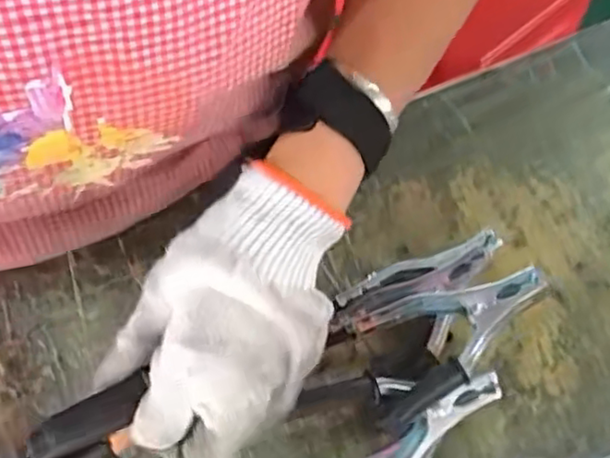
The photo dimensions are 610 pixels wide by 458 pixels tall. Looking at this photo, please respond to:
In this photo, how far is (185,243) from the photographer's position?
316 mm

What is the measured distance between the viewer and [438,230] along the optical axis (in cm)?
51.2

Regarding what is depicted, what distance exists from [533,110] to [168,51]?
395 mm

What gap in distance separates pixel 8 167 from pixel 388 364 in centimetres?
30.5

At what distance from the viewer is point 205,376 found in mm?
296

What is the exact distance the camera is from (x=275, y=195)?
0.31 m

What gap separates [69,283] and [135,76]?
0.29m

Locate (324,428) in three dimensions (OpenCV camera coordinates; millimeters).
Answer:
(14, 142, 468)

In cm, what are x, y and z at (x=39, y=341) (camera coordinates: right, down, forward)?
(-19.0, 8.0, 47.8)

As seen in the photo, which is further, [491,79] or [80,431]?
[491,79]

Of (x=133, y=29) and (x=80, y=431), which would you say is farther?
(x=80, y=431)

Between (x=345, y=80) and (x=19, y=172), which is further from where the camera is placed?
(x=345, y=80)

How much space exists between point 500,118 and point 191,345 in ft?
1.19

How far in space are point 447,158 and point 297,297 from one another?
26.6cm

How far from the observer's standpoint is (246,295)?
0.975 feet

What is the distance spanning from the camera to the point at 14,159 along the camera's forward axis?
0.25 m

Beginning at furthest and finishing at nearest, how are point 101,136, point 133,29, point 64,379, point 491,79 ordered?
point 491,79, point 64,379, point 101,136, point 133,29

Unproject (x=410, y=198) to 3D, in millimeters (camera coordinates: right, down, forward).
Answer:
(84, -24, 523)

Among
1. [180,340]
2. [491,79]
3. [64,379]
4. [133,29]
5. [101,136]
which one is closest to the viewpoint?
[133,29]

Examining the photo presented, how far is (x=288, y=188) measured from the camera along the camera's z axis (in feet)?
1.01

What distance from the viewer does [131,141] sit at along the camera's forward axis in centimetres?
27.7

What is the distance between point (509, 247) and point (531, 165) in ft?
0.24

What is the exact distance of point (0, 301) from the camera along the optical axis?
0.49 metres
